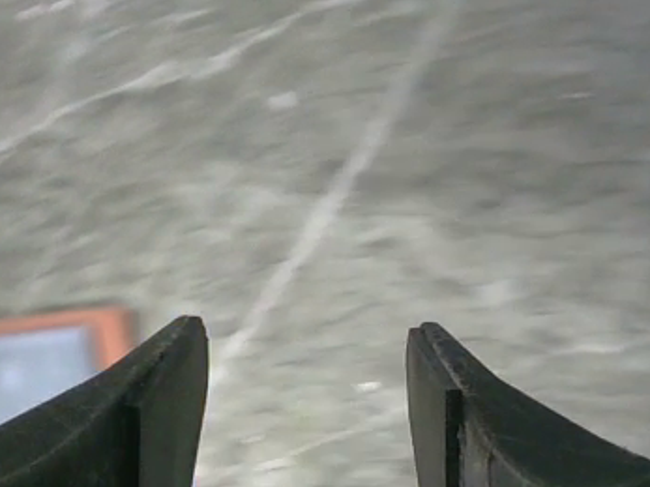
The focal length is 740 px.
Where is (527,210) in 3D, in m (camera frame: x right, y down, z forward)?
(0.073, -0.012, 0.265)

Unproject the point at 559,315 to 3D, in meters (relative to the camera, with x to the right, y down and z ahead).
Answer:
(0.086, 0.026, 0.269)

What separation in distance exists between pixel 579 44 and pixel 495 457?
21.5 cm

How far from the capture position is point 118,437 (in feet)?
0.303

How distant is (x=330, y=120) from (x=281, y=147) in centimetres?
2.0

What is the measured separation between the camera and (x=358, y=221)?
0.266m

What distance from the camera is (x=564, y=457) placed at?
2.95 inches

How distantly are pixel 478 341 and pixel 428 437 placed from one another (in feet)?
0.521

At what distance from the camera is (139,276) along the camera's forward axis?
0.886 ft

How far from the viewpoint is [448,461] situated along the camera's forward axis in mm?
98

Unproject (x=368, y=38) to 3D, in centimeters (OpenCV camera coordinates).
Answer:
(1.5, -7.2, 25.9)

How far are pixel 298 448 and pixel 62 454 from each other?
8.01 inches

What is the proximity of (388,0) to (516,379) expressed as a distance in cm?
14.5

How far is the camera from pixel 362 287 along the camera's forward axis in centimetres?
26.9

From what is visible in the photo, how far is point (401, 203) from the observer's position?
0.870 ft

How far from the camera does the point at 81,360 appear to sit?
0.274 metres

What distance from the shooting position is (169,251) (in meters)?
0.269

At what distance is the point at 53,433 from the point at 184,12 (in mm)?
200
